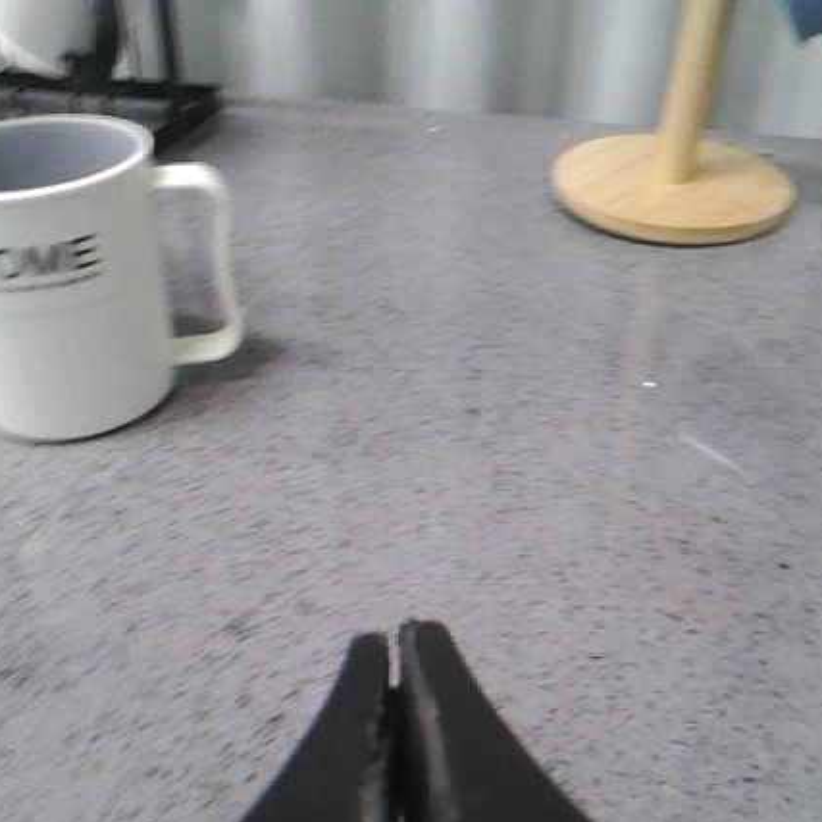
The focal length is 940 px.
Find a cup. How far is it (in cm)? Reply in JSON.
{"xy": [31, 210], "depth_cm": 29.1}
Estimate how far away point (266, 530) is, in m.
0.31
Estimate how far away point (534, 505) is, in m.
0.32
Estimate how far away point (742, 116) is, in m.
0.63
